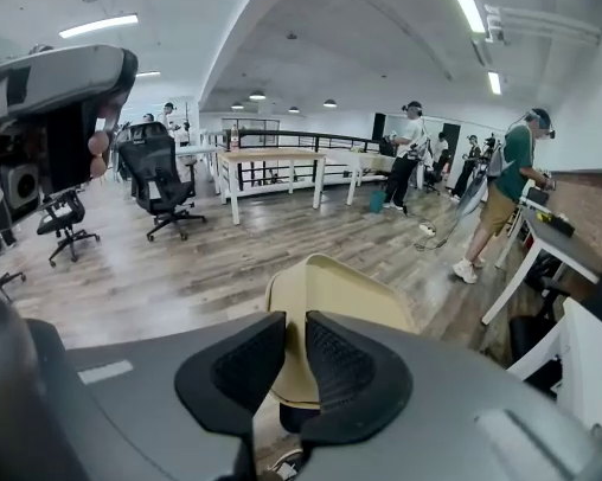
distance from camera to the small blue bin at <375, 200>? 7.8 feet
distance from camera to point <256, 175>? 9.1 feet
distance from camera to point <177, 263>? 4.3 feet
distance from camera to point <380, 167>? 8.5 feet
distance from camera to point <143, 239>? 4.9 feet
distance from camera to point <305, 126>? 17.4 feet
